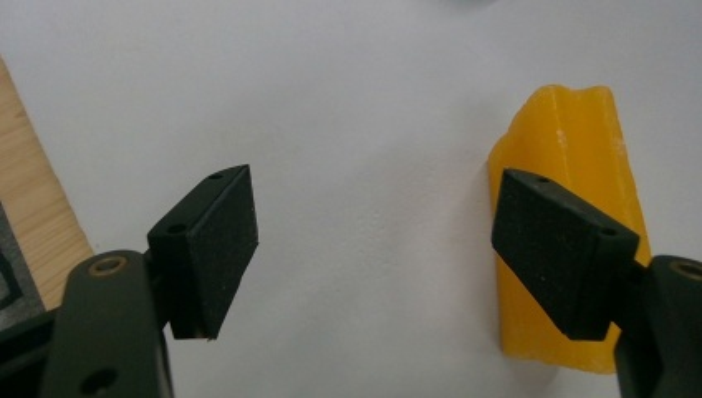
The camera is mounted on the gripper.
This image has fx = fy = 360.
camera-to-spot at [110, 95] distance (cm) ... 22
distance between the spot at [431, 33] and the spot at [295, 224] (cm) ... 16
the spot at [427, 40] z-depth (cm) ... 24
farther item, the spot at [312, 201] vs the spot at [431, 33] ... spot at [431, 33]
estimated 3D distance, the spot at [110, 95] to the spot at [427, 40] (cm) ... 20
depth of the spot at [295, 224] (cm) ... 19
